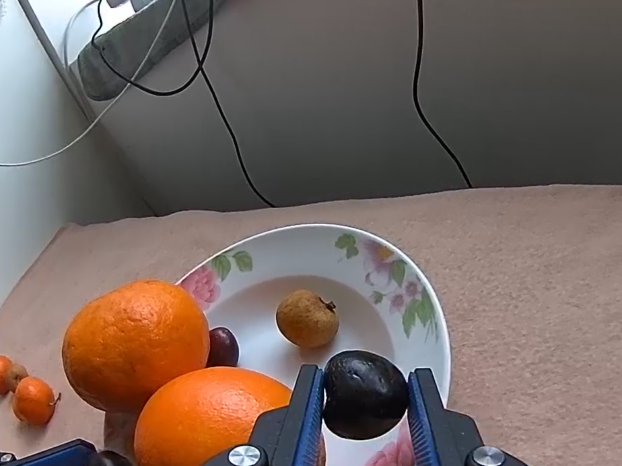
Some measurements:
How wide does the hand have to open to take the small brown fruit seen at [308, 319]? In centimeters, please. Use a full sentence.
The width of the small brown fruit seen at [308, 319] is 3.1 centimeters.
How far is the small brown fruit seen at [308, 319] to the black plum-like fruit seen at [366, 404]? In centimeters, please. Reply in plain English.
Straight-line distance, the small brown fruit seen at [308, 319] to the black plum-like fruit seen at [366, 404]: 8.1 centimeters.
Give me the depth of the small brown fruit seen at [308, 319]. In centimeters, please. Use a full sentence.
Seen from the camera, the small brown fruit seen at [308, 319] lies at a depth of 18.5 centimeters.
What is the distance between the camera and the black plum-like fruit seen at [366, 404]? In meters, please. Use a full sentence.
The black plum-like fruit seen at [366, 404] lies at roughly 0.110 meters from the camera.
